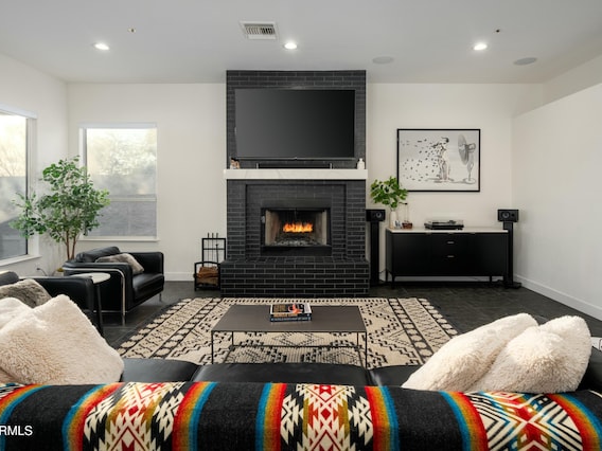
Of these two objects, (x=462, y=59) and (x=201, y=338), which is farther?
(x=462, y=59)

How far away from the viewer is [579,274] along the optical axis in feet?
14.1

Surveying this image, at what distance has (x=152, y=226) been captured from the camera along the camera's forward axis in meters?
5.75

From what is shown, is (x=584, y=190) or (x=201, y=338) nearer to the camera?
(x=201, y=338)

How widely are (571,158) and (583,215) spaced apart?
0.64 metres

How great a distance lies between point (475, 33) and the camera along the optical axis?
397 cm

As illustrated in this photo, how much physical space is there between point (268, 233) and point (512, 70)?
3703 mm

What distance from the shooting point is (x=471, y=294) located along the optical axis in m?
4.99

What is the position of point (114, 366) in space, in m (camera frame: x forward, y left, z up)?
(1.59, 0.73, -0.56)

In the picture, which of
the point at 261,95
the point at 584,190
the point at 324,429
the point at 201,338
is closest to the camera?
the point at 324,429

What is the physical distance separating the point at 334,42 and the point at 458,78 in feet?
6.91

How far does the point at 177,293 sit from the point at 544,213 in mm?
4593

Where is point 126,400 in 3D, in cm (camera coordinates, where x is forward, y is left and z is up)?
(95, 41, -41)

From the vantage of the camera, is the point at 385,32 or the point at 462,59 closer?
the point at 385,32

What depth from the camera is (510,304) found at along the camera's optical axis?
4553 millimetres

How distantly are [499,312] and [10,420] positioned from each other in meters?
4.30

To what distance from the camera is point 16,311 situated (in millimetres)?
1449

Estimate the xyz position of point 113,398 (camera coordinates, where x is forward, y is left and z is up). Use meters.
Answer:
(0.97, 0.45, -0.42)

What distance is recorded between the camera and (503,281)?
535cm

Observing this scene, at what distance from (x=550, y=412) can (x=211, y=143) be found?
529 centimetres

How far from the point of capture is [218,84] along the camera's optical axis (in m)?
5.59

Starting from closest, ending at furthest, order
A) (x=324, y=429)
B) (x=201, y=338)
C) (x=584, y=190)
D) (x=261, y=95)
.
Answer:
(x=324, y=429), (x=201, y=338), (x=584, y=190), (x=261, y=95)

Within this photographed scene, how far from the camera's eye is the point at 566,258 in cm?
451
